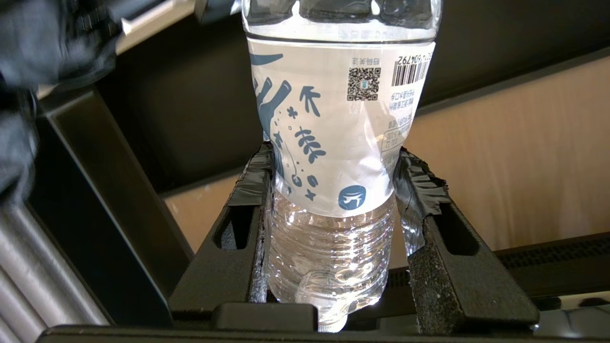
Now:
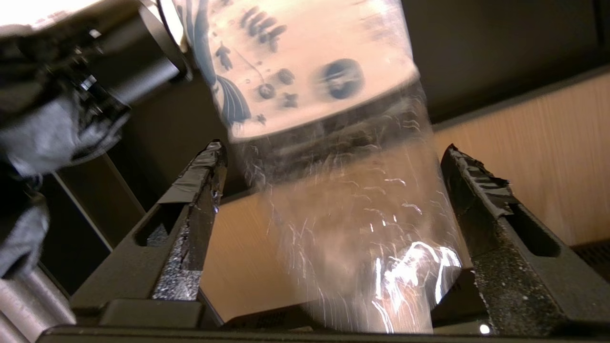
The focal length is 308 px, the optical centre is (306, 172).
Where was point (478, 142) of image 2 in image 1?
[491, 120]
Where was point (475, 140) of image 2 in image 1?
[488, 118]
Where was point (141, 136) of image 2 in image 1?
[152, 108]
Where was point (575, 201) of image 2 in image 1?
[595, 187]
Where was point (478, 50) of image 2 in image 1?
[494, 23]
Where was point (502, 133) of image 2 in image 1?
[517, 111]
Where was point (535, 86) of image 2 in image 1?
[555, 61]
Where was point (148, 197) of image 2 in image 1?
[156, 170]
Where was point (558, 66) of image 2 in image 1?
[581, 40]
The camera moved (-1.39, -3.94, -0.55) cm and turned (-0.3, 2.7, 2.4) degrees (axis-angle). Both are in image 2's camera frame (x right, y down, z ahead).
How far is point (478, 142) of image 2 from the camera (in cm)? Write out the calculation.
In image 1: (491, 120)
Lens distortion: small
With the camera's turn undone = (491, 120) rotated by (0.3, -2.7, -2.4) degrees = (470, 113)
Disparity in y = 113 - 142 = -29 px
Pixels from centre = 113 - 172 = -59 px
Depth = (focal length * move down - pixels from centre * move ahead) / disparity = (308 * (-3.94) - (-59) * (-0.55)) / (-29) = (-1213.52 - 32.45) / (-29) = -1245.97 / (-29) = 43.0 cm
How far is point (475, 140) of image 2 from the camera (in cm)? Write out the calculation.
In image 1: (488, 118)
Lens distortion: small
With the camera's turn undone = (488, 118) rotated by (0.3, -2.7, -2.4) degrees = (467, 111)
Disparity in y = 111 - 140 = -29 px
Pixels from centre = 111 - 172 = -61 px
Depth = (focal length * move down - pixels from centre * move ahead) / disparity = (308 * (-3.94) - (-61) * (-0.55)) / (-29) = (-1213.52 - 33.55) / (-29) = -1247.07 / (-29) = 43.0 cm
